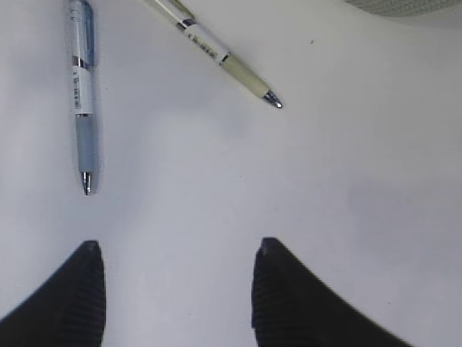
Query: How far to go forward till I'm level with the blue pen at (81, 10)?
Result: approximately 22.3 centimetres
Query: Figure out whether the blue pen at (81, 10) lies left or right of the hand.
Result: left
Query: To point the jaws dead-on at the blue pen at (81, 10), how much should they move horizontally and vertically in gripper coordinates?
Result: 6.1 centimetres left, then 3.9 centimetres up
